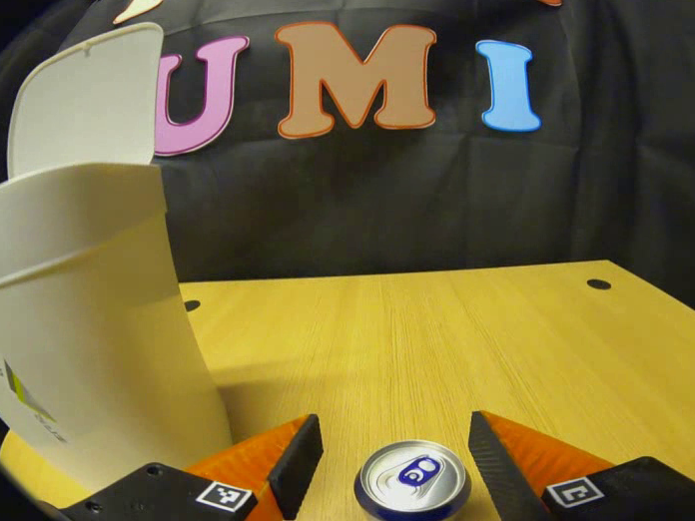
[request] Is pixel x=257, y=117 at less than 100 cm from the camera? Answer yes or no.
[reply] yes
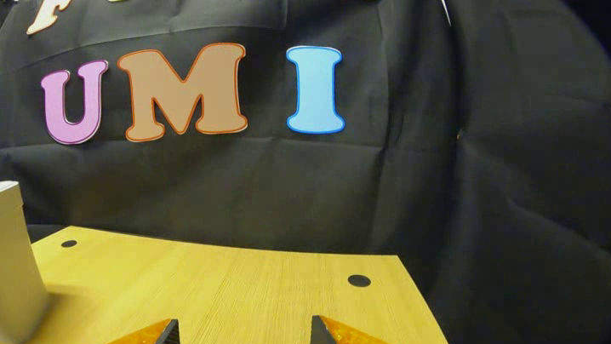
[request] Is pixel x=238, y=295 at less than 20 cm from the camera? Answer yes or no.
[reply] no
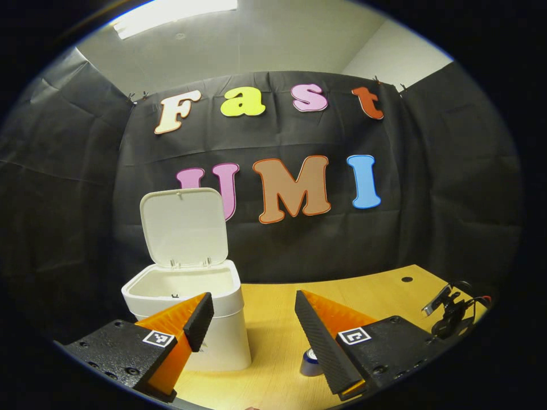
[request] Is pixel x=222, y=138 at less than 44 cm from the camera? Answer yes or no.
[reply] no
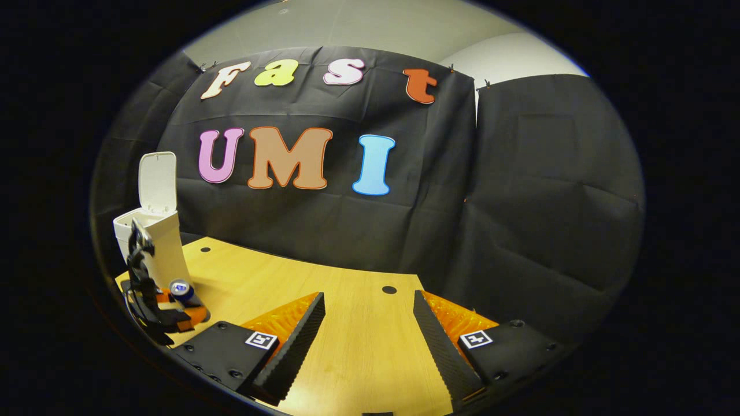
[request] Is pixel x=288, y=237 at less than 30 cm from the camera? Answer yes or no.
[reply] no
